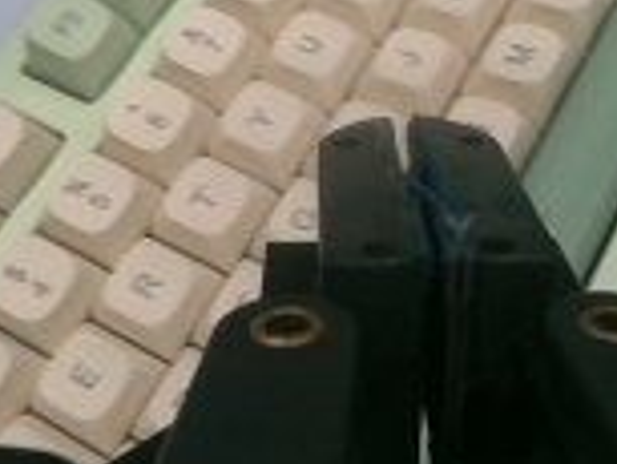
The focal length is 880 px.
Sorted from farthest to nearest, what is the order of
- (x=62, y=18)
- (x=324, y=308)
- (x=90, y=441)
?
(x=62, y=18) → (x=90, y=441) → (x=324, y=308)

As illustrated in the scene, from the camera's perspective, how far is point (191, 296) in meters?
0.154

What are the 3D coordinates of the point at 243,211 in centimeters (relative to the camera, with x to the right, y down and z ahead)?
(-1.1, -0.4, 15.9)

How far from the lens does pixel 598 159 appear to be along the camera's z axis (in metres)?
0.152

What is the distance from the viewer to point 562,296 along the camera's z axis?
82mm

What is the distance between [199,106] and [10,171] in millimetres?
38

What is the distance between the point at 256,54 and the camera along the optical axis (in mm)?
175

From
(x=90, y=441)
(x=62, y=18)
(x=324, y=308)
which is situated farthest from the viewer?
(x=62, y=18)

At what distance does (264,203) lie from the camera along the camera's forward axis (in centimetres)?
16.2

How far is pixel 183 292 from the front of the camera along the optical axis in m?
0.154

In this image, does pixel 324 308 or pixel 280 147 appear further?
pixel 280 147

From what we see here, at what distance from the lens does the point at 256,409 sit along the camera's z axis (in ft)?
0.223

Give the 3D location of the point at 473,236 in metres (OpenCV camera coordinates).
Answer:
(0.016, 0.000, 0.086)

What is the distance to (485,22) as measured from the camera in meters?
0.171

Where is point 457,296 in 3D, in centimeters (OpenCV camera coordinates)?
(1.4, 0.6, 8.4)

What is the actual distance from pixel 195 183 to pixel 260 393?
9.6cm

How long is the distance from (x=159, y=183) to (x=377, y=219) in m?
0.085

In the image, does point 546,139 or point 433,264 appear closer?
point 433,264

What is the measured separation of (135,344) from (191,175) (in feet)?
0.106

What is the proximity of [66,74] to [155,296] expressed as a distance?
5.4 centimetres

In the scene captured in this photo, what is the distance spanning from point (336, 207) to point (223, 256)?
2.66 inches

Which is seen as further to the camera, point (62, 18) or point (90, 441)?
point (62, 18)

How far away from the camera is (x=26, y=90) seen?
0.605 ft
